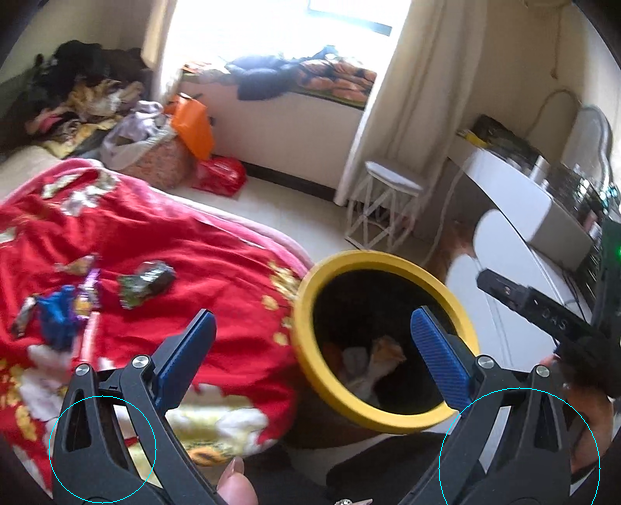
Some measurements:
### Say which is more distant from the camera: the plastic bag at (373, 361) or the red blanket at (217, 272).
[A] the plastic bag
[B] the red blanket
[A]

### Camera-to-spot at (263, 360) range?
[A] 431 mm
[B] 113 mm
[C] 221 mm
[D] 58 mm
[C]

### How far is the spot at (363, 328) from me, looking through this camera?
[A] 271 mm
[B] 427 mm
[B]

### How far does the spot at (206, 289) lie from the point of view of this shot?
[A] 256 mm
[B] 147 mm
[A]

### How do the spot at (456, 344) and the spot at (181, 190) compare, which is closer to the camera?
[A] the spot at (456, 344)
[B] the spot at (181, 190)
[A]

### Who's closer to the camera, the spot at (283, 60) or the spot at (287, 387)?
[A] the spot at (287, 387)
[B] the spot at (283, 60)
[A]

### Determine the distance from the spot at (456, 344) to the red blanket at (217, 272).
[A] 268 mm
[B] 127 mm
[A]

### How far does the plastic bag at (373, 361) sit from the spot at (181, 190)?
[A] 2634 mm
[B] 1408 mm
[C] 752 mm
[B]

